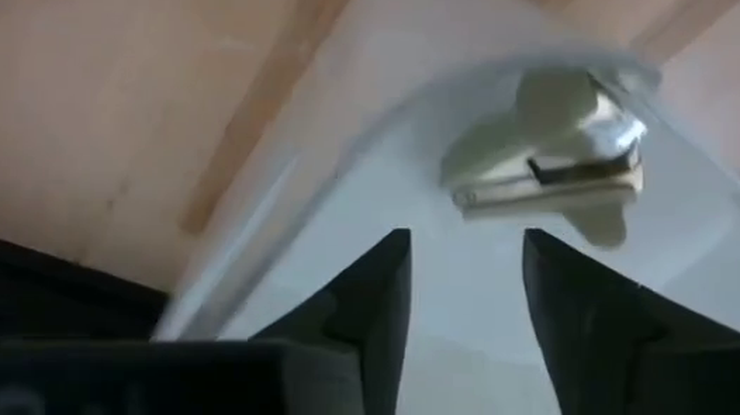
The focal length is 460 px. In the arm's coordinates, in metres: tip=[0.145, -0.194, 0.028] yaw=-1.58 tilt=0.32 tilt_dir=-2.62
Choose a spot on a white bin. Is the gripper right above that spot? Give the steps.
White bin: pixel (401, 92)
Spot straight below the gripper: (446, 166)
Error right in the image: about -0.011 m
Error up in the image: about 0.020 m
Image right, in the arm's axes = (cos(yaw), sin(yaw)) = (cos(-1.58), sin(-1.58)) = (-0.009, -1.000)
Image up, in the arm's axes = (-sin(yaw), cos(yaw)) = (1.000, -0.009)
Move = error right * image right + error up * image up = -0.011 * (-0.009, -1.000) + 0.020 * (1.000, -0.009) = (0.020, 0.011) m
New position = tip + move = (0.145, -0.194) + (0.020, 0.011) = (0.165, -0.183) m
Length of the move = sqrt(0.020^2 + 0.011^2) = 0.023 m
Lined up (within 0.02 m)? 0.023 >= 0.02, so no
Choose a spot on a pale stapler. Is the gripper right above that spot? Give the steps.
Pale stapler: pixel (555, 155)
Spot straight below the gripper: (446, 166)
Error right in the image: about 0.027 m
Error up in the image: about 0.010 m
Image right, in the arm's axes = (cos(yaw), sin(yaw)) = (cos(-1.58), sin(-1.58)) = (-0.009, -1.000)
Image up, in the arm's axes = (-sin(yaw), cos(yaw)) = (1.000, -0.009)
Move = error right * image right + error up * image up = 0.027 * (-0.009, -1.000) + 0.010 * (1.000, -0.009) = (0.010, -0.027) m
New position = tip + move = (0.145, -0.194) + (0.010, -0.027) = (0.155, -0.221) m
Length of the move = sqrt(0.010^2 + (-0.027)^2) = 0.029 m
Lined up (within 0.02 m)? 0.029 >= 0.02, so no
